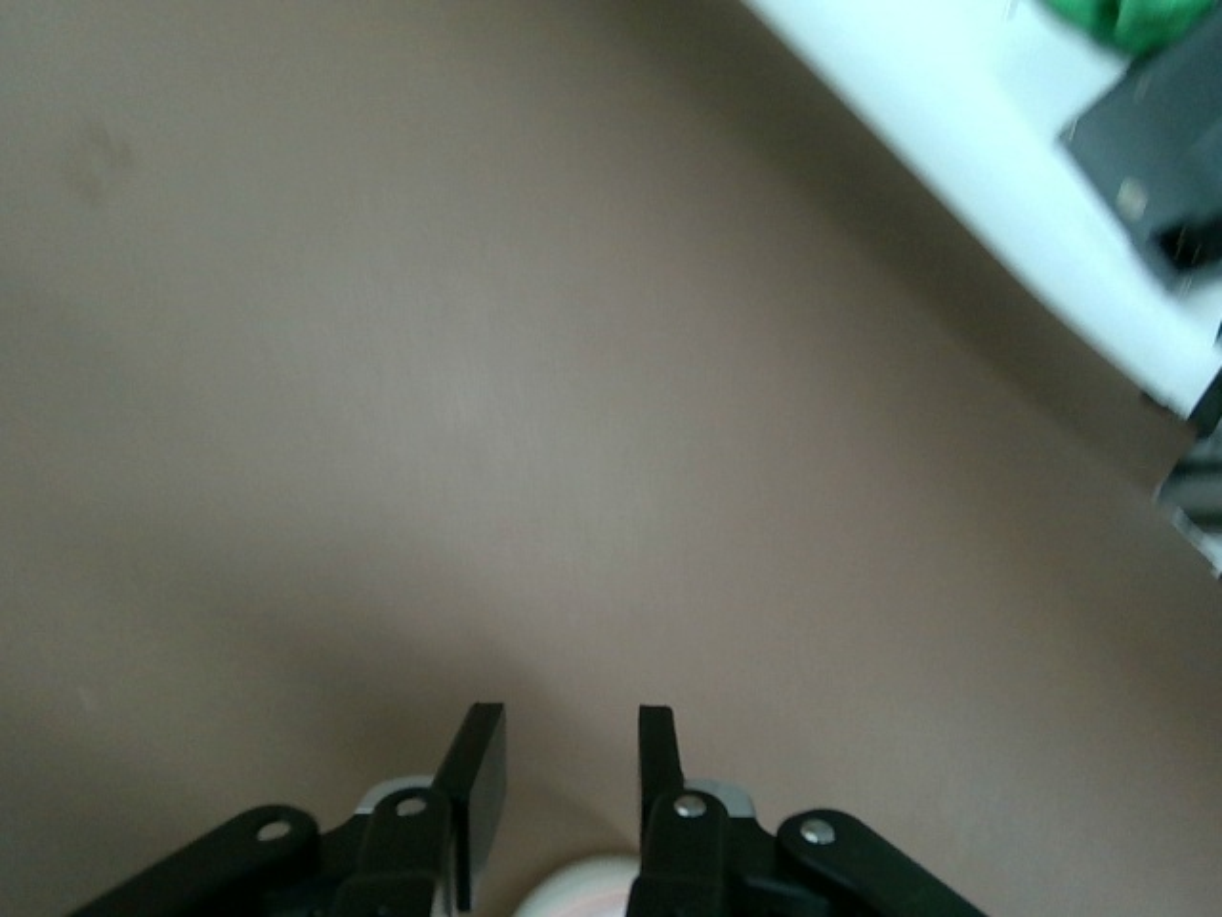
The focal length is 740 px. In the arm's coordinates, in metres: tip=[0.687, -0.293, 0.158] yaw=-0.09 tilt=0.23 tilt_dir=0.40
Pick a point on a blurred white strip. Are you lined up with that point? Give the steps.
Blurred white strip: at (955, 115)
Going straight down, the gripper lands at: (519, 614)
Error right in the image ≈ 0.245 m
Error up in the image ≈ 0.257 m
Image right, in the arm's axes = (cos(yaw), sin(yaw)) = (cos(-0.09), sin(-0.09)) = (0.996, -0.090)
Image up, in the arm's axes = (-sin(yaw), cos(yaw)) = (0.090, 0.996)
Move = error right × image right + error up × image up = 0.245 × (0.996, -0.090) + 0.257 × (0.090, 0.996) = (0.267, 0.234) m
Goal = tip + move = (0.687, -0.293) + (0.267, 0.234) = (0.954, -0.059) m
Distance to move = √(0.267² + 0.234²) = 0.355 m
Lined up (within 0.02 m)? 0.355 ≥ 0.02, so no
